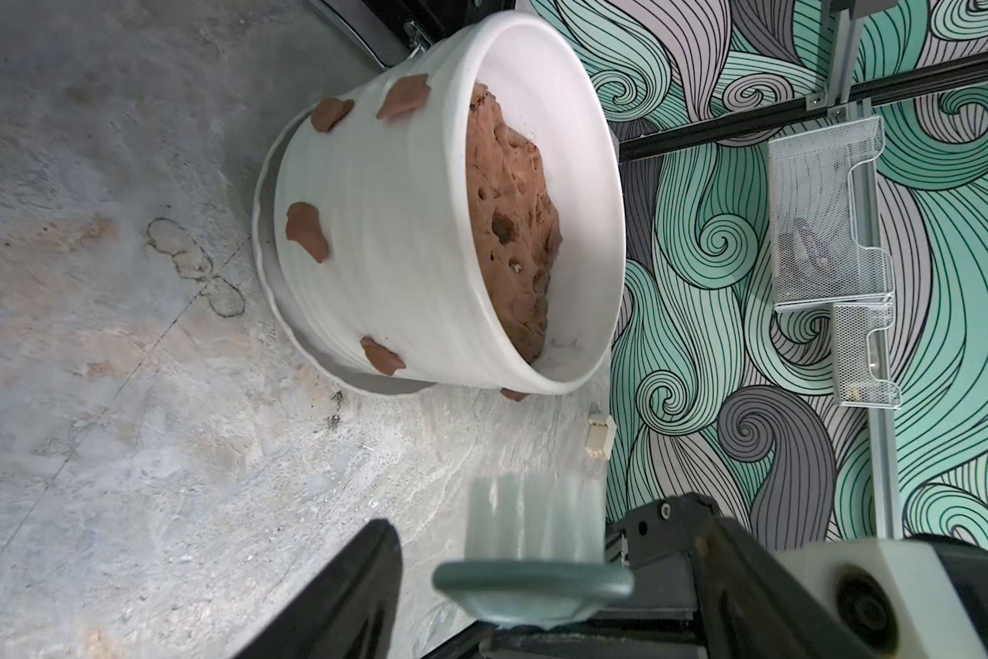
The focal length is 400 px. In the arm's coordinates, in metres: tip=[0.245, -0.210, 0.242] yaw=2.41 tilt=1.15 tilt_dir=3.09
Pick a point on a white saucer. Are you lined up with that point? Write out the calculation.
White saucer: at (299, 338)
Where the gripper would land if lowered straight down: (165, 446)
Error right in the picture ~ 0.055 m
Error up in the picture ~ 0.056 m
Picture right, in the arm's axes = (cos(yaw), sin(yaw)) = (cos(2.41), sin(2.41)) = (-0.744, 0.668)
Picture up, in the arm's axes = (-sin(yaw), cos(yaw)) = (-0.668, -0.744)
Move = error right * picture right + error up * picture up = 0.055 * (-0.744, 0.668) + 0.056 * (-0.668, -0.744) = (-0.078, -0.005) m
Goal = tip + move = (0.245, -0.210) + (-0.078, -0.005) = (0.167, -0.215) m
Length of the move = sqrt((-0.078)**2 + (-0.005)**2) = 0.078 m
Lined up (within 0.02 m)? 0.078 >= 0.02, so no
